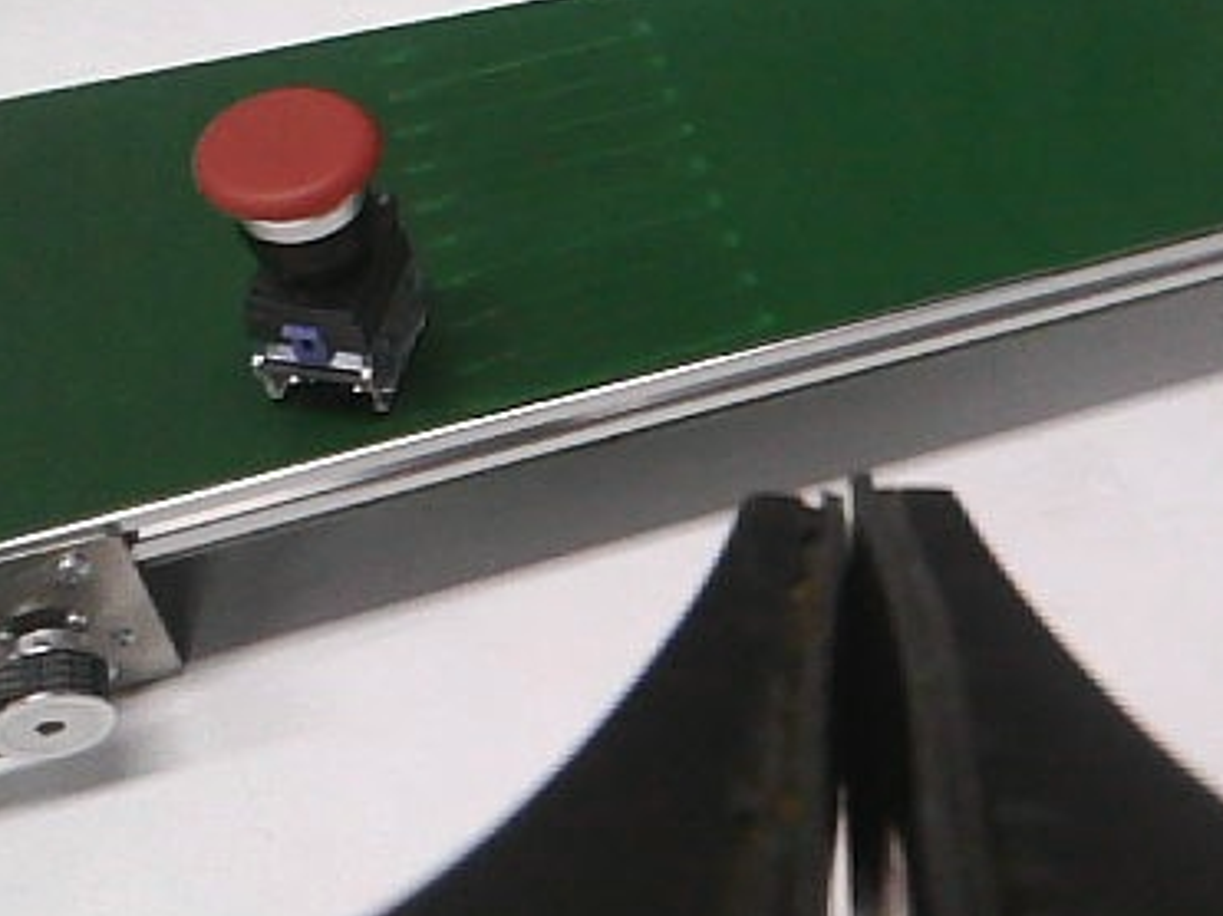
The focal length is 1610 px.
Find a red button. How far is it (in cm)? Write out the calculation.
Position in the image: (291, 153)
Opposite edges: (196, 153), (380, 153)
Span in the image = 380 - 196 = 184 px
Physical span ~ 3.8 cm
Distance from the camera = focal length * physical span / span in the image = 1610 * 3.8 / 184 = 33.2 cm
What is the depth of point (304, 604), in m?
0.431
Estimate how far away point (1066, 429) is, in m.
0.477
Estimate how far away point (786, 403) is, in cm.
48.1
